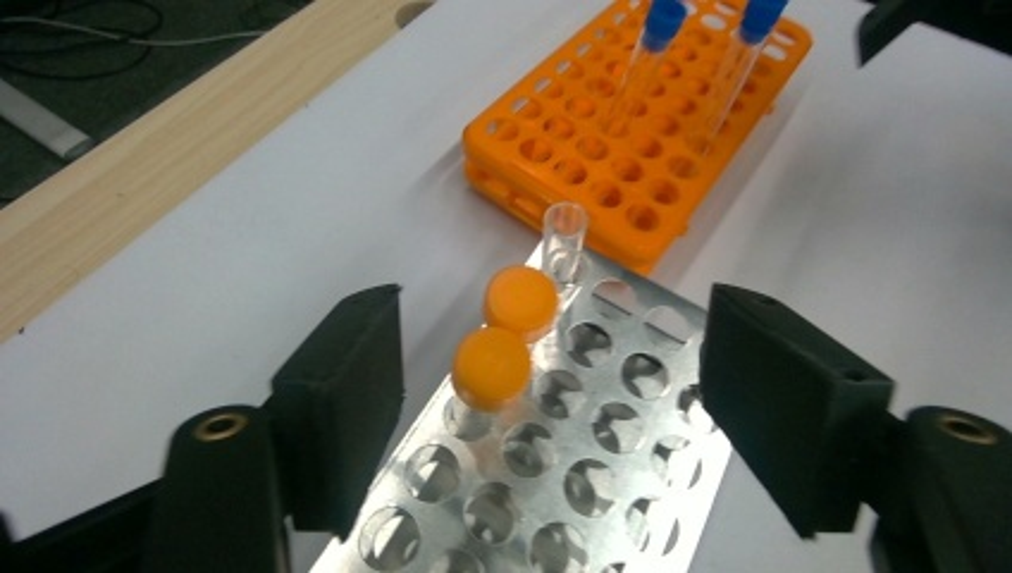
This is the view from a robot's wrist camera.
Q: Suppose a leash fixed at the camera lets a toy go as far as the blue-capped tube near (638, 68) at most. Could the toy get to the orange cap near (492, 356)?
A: yes
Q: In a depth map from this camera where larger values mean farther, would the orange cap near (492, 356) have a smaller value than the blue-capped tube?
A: yes
